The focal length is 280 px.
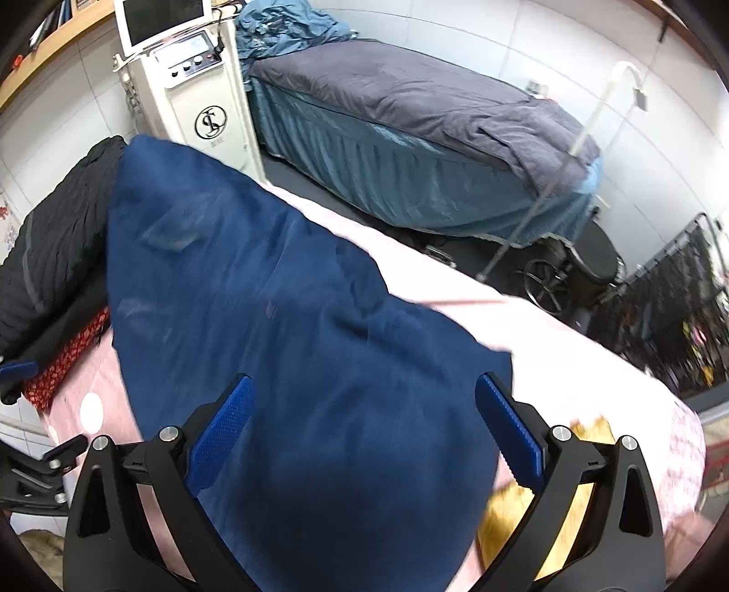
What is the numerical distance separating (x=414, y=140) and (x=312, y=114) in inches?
22.40

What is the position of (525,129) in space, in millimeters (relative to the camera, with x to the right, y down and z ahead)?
(454, -468, 580)

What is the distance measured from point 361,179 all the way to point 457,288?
2.766ft

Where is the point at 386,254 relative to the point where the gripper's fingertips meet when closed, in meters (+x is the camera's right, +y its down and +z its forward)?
(0.039, -0.108, 0.338)

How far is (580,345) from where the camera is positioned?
0.40 metres

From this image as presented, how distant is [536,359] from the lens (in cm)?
38.6

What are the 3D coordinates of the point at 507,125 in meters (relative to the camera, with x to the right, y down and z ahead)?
(0.400, -0.474, 0.589)

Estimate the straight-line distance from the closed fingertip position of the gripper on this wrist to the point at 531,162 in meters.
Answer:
0.72

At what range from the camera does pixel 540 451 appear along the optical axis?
61 millimetres

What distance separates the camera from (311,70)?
90.6cm

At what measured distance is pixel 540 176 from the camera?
0.57 m

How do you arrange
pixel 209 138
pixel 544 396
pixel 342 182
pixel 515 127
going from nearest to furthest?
pixel 544 396 < pixel 515 127 < pixel 209 138 < pixel 342 182

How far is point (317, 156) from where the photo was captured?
48.29 inches

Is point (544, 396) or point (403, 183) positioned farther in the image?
point (403, 183)

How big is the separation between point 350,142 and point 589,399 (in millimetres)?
1129

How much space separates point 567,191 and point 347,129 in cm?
81.6

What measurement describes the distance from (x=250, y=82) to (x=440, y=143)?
46.34 inches

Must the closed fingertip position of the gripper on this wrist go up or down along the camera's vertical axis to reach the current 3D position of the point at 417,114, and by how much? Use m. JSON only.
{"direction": "up", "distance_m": 0.584}

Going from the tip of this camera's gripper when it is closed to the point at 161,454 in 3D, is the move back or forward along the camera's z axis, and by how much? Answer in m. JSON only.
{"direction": "back", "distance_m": 0.074}

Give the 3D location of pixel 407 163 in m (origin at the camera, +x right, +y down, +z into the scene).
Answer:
(0.154, -0.458, 0.876)

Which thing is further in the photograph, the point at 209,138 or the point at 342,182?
the point at 342,182

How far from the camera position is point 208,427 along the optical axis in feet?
0.24

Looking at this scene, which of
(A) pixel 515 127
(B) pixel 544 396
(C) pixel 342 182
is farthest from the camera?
(C) pixel 342 182

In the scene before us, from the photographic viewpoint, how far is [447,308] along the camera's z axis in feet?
1.38

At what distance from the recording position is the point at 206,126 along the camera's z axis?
0.81 m

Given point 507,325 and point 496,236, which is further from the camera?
point 496,236

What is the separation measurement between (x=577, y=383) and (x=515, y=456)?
441 millimetres
